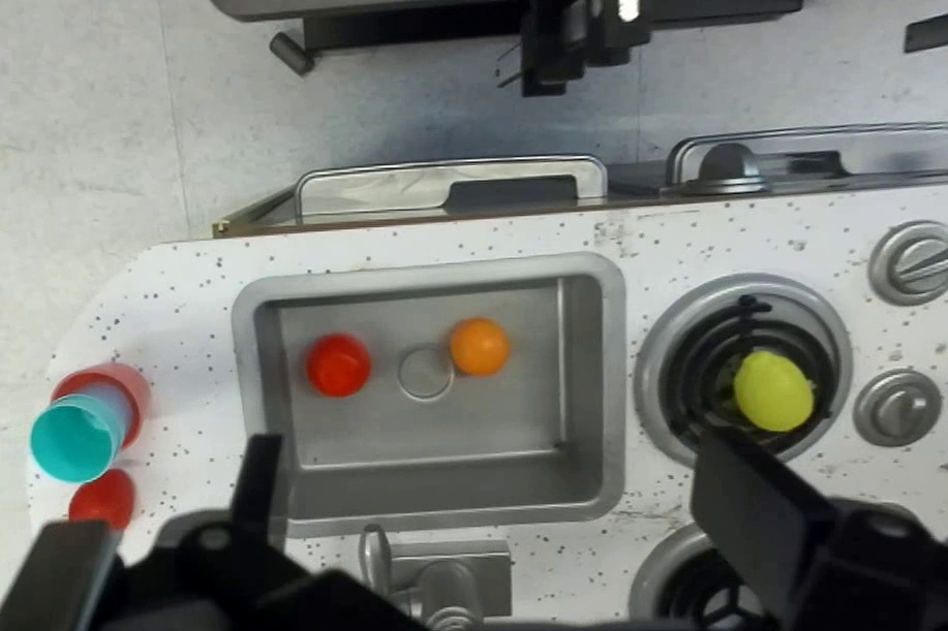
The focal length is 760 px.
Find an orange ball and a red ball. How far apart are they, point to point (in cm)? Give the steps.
Orange ball: pixel (481, 347), depth ≈ 53.0 cm
Red ball: pixel (339, 364), depth ≈ 53.5 cm
Difference in the image plane ≈ 10.0 cm
Depth difference = 53.5 − 53.0 = 0.5 cm
Total distance = √(difference in the image plane² + depth difference²) = √(10.0² + 0.5²) = 10.0 cm
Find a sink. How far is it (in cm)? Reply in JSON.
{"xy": [365, 434], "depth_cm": 57.8}
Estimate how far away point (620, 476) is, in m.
0.518
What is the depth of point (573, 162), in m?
0.593
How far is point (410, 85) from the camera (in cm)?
99.3
